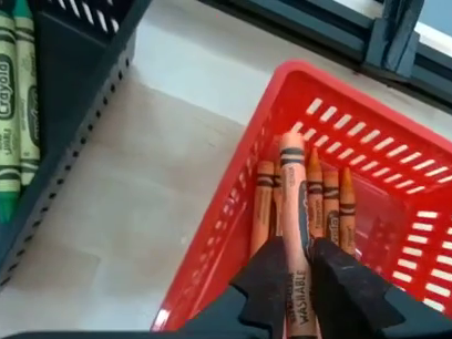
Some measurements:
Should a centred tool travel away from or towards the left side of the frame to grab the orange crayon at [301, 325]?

Away from.

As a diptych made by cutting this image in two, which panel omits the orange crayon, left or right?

Left.

